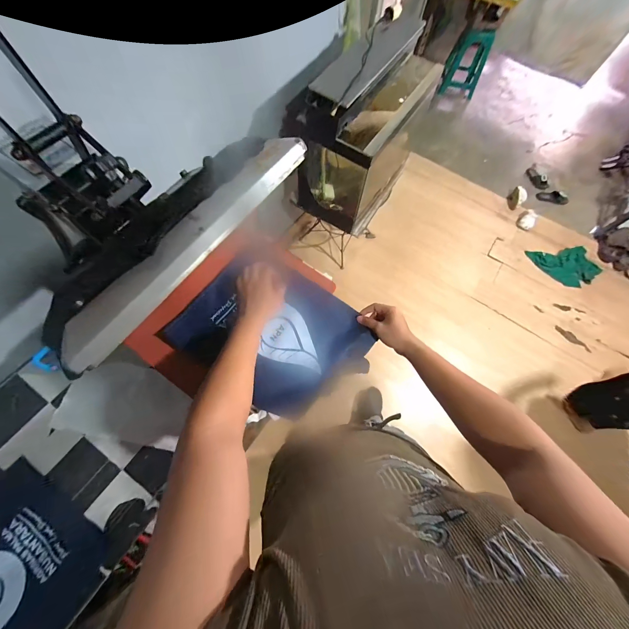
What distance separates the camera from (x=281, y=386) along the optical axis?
0.567m

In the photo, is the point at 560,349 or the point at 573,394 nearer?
the point at 573,394

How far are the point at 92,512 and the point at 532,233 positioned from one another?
9.025ft

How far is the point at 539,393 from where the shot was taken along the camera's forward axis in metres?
1.610

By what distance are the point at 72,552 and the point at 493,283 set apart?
89.88 inches

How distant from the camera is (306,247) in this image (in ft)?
5.982

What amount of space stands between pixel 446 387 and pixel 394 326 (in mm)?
148

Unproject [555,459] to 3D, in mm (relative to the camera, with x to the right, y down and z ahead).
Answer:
(314, 189, 348)

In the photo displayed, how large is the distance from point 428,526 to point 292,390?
1.227 feet

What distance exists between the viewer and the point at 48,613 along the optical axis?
1.692ft

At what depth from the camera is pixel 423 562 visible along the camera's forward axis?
0.186 meters

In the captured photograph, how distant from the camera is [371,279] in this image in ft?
6.646

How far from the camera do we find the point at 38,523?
1.824ft

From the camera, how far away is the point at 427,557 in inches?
7.49

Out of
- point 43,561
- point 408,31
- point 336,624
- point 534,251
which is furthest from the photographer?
point 534,251

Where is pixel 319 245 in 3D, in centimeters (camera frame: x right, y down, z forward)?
(3.2, -47.3, 184.0)

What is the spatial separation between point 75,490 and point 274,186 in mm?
768

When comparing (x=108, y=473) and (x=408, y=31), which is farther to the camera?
(x=408, y=31)

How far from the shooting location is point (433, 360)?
19.57 inches

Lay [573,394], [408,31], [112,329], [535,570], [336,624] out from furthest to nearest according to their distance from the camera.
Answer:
[573,394] > [408,31] > [112,329] > [336,624] > [535,570]

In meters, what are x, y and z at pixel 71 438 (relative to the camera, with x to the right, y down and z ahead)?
(-0.571, 0.292, 0.630)

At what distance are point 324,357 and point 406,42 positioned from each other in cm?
123.3

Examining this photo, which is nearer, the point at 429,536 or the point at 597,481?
the point at 429,536
